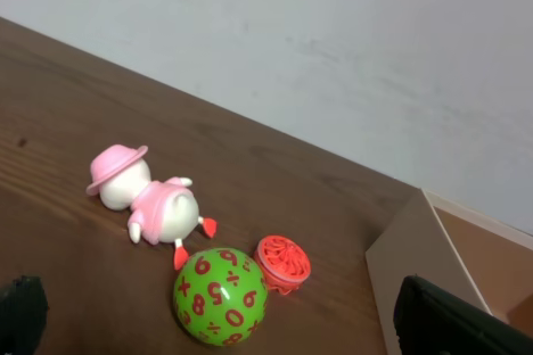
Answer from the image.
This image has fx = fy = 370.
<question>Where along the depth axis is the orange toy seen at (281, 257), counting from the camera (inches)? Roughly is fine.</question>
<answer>13 inches.</answer>
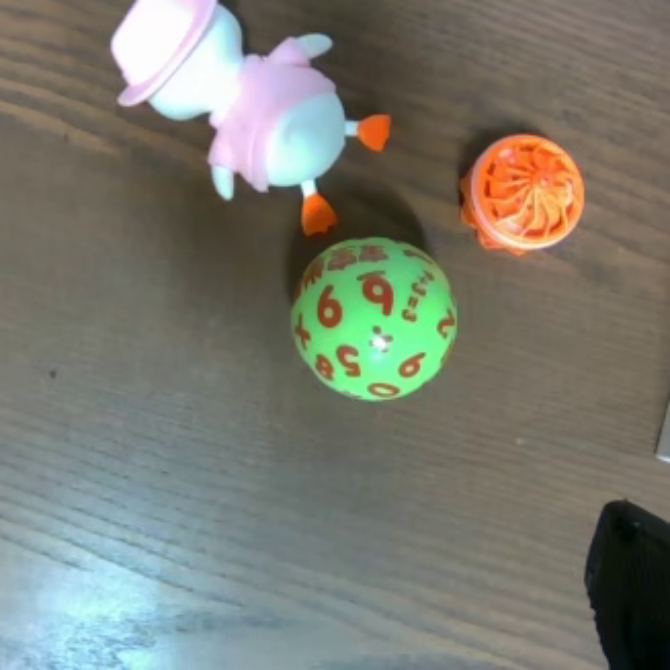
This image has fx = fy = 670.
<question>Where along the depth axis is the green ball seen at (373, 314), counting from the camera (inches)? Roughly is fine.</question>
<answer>10 inches.</answer>
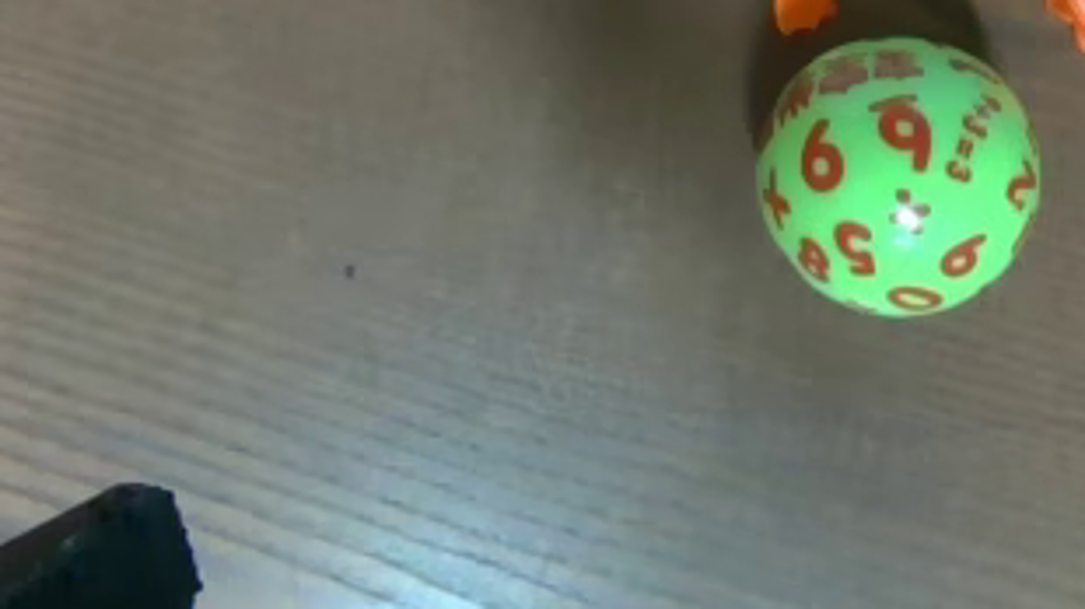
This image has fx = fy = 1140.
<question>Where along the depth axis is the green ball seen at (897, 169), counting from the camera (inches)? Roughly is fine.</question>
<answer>10 inches.</answer>
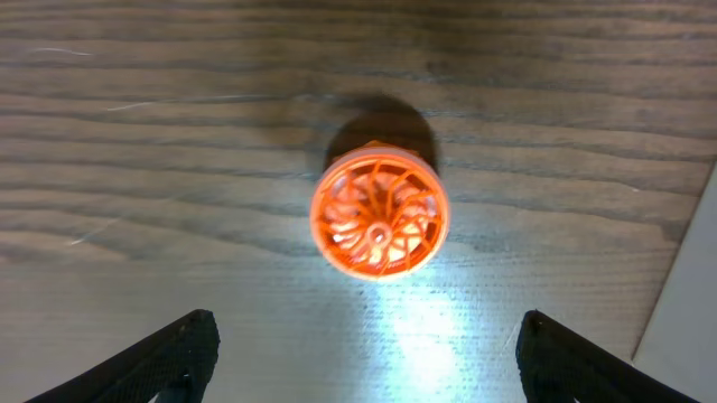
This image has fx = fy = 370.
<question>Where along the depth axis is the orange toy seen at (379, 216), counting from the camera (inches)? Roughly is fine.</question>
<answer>5 inches.</answer>
